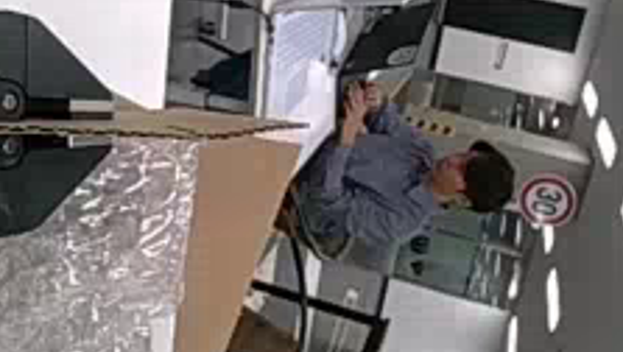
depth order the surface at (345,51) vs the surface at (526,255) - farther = surface at (526,255)
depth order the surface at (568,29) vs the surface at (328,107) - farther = surface at (568,29)
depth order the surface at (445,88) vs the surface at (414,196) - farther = surface at (445,88)
